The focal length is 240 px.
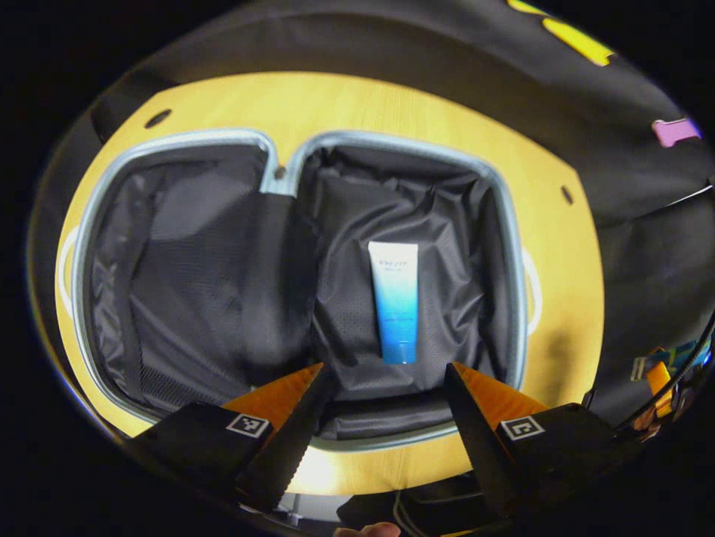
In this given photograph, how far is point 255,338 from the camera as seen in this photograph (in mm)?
149

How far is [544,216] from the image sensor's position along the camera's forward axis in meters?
0.320

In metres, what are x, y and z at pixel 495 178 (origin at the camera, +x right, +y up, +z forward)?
(0.151, 0.117, 0.216)

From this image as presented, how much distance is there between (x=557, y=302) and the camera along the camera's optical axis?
30.4 centimetres

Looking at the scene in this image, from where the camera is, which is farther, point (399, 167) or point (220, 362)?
point (399, 167)

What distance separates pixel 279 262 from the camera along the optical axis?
163 mm

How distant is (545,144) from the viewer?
344 mm

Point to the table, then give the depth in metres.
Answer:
[367,104], 0.275 metres

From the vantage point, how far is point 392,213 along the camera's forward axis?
0.245 meters

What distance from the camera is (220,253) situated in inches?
6.76

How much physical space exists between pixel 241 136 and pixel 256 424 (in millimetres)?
240

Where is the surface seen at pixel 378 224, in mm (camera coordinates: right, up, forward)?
(21, 52, 240)

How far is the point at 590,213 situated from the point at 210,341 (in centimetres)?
79.6

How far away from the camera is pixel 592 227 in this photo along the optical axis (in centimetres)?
37.2

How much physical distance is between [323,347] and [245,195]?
0.558 ft

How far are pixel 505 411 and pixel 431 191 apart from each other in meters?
0.258

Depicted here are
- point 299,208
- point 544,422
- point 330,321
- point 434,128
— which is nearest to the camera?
point 544,422

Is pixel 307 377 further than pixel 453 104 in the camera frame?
No
